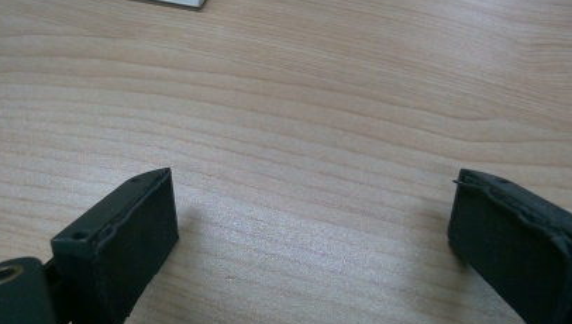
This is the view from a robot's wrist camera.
### Camera distance of the spot at pixel (235, 264)?
9.5cm

### Tell me how far into the scene the spot at pixel (165, 28) sits, measured from the camera.
14.2cm

### What's the z-distance of the spot at pixel (396, 316) from the camera?
8.9cm

### Figure out whether the spot at pixel (357, 95) or the spot at pixel (220, 14) is nearer the camera.
the spot at pixel (357, 95)

### If I'm looking through this camera, how far away is the spot at pixel (35, 264)?
5.4cm

### Camera distance of the spot at pixel (243, 92)?
12.5cm

### So how far is the spot at pixel (235, 264) from the spot at pixel (220, 14)?
11.5cm

